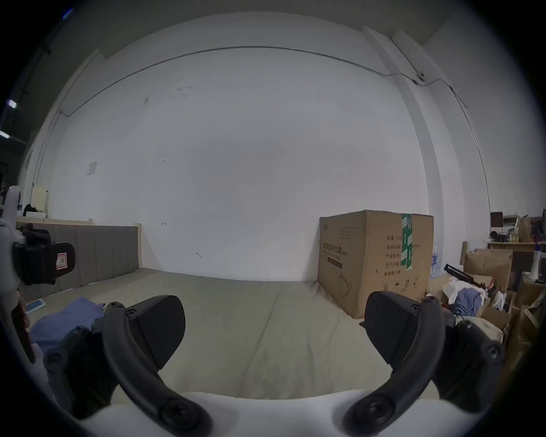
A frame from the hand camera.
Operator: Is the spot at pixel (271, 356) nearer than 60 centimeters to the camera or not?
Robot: Yes
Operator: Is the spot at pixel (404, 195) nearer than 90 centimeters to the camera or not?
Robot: No
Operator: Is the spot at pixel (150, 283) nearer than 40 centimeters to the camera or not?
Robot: No
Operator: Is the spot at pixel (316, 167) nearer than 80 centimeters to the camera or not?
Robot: No
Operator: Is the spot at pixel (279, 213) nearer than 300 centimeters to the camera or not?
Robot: Yes
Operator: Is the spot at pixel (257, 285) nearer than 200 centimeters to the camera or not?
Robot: Yes
